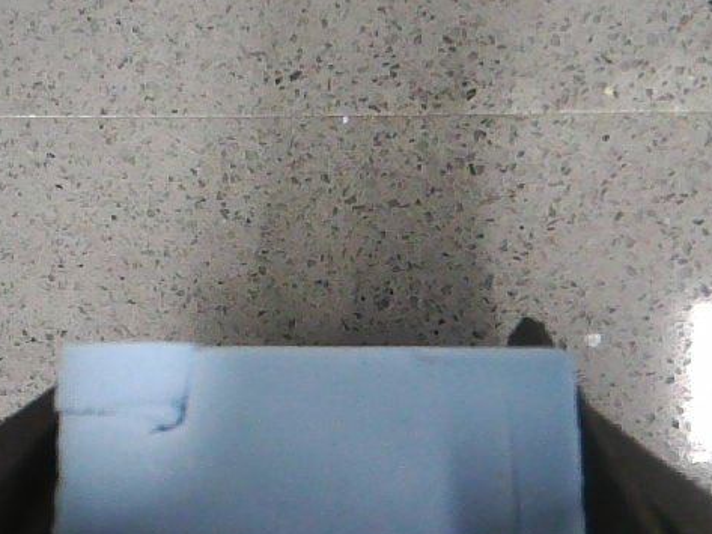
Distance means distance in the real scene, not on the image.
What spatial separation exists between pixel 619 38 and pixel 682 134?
32 millimetres

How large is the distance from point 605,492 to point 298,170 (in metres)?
0.155

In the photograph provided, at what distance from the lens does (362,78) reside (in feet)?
0.730

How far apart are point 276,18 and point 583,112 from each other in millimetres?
99

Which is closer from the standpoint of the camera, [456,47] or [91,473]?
[91,473]

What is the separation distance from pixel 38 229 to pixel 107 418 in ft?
0.599

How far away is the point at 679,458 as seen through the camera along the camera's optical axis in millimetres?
188

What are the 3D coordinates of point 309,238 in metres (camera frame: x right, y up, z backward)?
(-0.014, 0.009, -0.221)

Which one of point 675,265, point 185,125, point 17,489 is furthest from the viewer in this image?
point 185,125

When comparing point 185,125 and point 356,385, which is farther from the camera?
point 185,125

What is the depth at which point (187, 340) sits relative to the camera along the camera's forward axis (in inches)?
8.95

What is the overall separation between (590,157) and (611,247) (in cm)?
2.5

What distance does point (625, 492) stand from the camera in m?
0.083

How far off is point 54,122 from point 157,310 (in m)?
0.078

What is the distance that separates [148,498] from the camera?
0.276 ft

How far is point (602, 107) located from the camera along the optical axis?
0.203 meters

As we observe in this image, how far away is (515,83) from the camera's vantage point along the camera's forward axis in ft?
0.688

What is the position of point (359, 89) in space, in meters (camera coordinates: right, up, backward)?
(0.001, 0.054, -0.222)

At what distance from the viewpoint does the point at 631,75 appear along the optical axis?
20.2 cm

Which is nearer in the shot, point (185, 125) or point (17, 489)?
point (17, 489)

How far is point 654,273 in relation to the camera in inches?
7.65

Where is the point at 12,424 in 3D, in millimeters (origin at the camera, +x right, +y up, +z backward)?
(-41, -19, -87)

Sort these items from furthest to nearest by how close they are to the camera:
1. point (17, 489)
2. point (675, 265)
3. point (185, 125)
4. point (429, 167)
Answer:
point (185, 125) → point (429, 167) → point (675, 265) → point (17, 489)
